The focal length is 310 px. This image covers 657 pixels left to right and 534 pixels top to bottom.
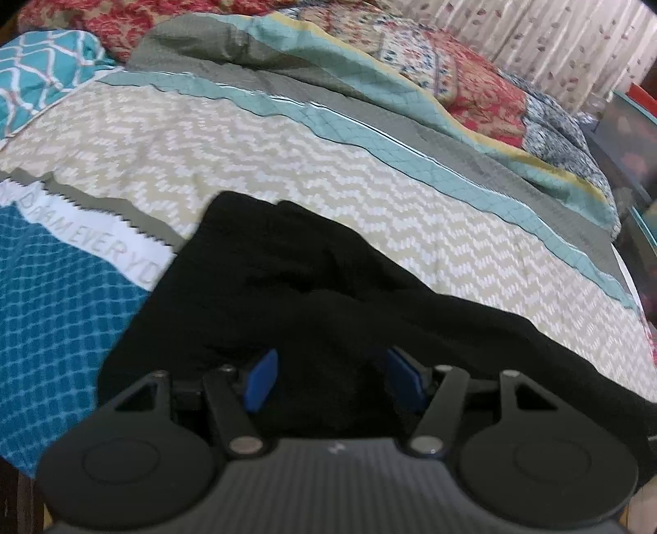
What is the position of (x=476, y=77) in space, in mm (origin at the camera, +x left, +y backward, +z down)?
(-311, -515, -459)

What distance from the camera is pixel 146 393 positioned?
78 millimetres

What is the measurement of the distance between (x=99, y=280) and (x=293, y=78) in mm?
520

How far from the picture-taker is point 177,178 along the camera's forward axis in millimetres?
256

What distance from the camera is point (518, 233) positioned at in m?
0.42

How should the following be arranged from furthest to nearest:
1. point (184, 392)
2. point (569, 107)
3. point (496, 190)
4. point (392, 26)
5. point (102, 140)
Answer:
1. point (569, 107)
2. point (392, 26)
3. point (496, 190)
4. point (102, 140)
5. point (184, 392)

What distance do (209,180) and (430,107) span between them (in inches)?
17.74

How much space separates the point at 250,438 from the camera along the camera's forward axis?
0.200ft

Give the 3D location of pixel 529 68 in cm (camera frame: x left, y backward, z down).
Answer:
(-84.1, -88.6, -94.0)

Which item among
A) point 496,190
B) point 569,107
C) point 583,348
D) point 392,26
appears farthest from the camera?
point 569,107

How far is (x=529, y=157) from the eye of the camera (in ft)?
1.88

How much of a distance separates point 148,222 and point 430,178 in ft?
1.24

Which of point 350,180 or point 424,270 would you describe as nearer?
point 424,270

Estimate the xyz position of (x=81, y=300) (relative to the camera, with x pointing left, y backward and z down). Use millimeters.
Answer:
(174, -155, 12)

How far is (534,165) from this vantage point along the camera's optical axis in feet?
1.91

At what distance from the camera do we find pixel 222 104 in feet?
1.24

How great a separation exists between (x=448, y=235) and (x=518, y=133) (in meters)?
0.47

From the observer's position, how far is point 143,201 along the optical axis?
0.23 m

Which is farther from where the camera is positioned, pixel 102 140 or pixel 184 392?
pixel 102 140

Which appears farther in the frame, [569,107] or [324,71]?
[569,107]

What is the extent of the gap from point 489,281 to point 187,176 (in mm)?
353

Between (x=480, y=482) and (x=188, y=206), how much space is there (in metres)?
0.27

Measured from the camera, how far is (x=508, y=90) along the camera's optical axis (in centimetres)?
53.8
